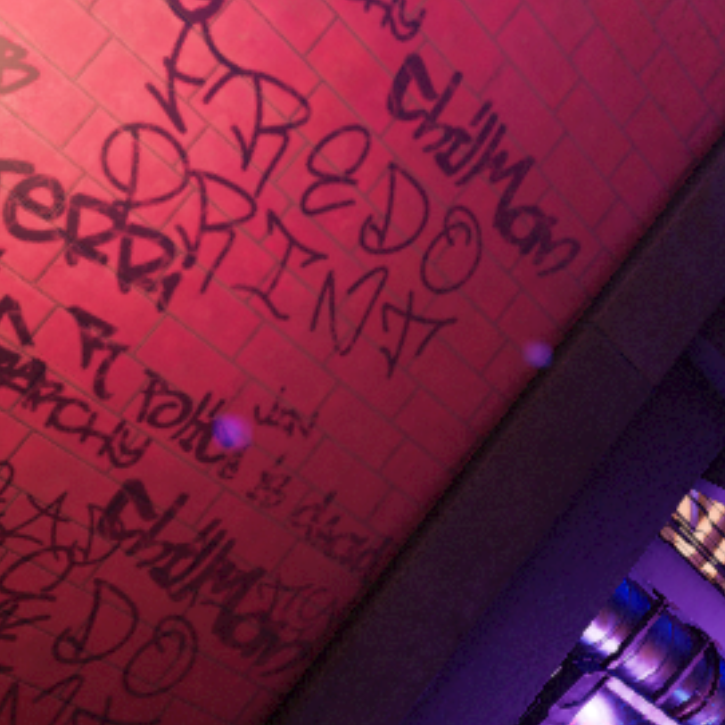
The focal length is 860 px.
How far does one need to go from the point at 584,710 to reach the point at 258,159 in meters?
10.3

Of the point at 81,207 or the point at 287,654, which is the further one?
the point at 287,654

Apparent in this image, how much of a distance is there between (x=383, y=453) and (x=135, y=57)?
172 inches

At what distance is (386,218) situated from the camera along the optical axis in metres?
8.35

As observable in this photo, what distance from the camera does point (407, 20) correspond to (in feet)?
26.2

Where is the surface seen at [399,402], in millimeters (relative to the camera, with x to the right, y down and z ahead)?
(403, 429, 8857)

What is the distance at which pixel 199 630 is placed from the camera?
28.1 feet

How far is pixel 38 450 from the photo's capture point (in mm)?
7608

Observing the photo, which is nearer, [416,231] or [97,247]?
[97,247]

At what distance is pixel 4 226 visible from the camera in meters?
7.12

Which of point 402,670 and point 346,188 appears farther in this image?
point 402,670

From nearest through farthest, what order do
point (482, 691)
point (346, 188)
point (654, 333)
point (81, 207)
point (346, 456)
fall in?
1. point (81, 207)
2. point (346, 188)
3. point (346, 456)
4. point (654, 333)
5. point (482, 691)

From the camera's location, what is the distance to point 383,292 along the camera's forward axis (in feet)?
27.9

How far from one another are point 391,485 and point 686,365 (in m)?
4.87

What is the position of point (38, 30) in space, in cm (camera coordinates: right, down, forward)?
(-251, -258, 691)

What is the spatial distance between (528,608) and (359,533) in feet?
11.5

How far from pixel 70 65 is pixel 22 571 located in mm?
4364

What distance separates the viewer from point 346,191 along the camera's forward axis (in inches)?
320

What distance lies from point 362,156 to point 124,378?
2.99 m

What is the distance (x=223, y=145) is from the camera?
7629mm

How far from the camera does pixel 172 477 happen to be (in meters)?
8.11

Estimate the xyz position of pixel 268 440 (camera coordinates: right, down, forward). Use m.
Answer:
(-0.90, 0.77, 8.40)

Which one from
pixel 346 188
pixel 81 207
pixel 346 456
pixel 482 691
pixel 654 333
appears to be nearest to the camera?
pixel 81 207
